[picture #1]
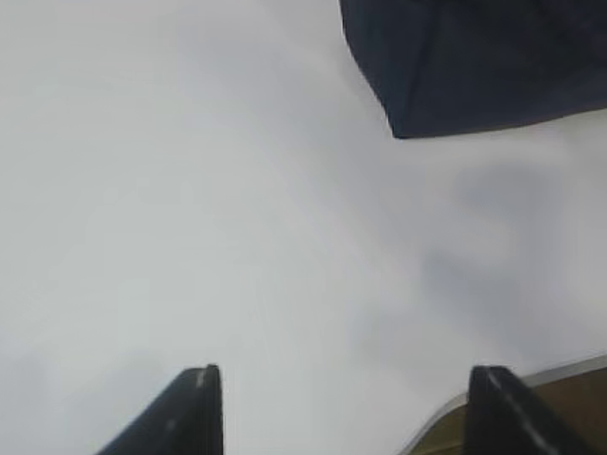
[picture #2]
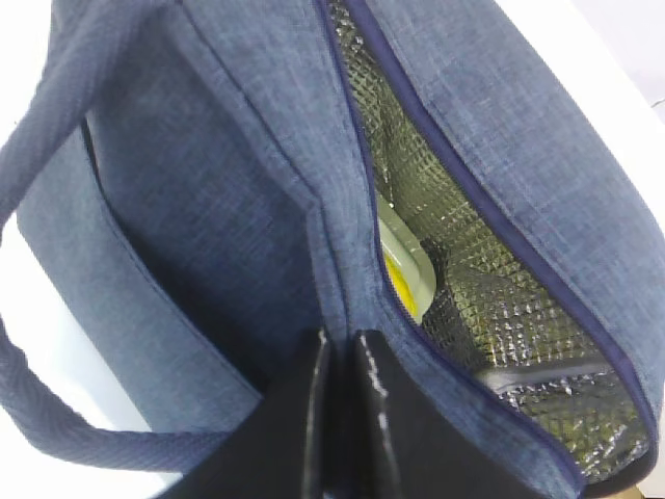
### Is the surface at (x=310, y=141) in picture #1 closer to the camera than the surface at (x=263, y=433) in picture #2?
No.

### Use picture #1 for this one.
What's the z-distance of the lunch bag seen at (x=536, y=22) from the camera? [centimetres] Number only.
36.6

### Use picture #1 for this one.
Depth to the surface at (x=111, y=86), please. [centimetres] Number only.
47.4

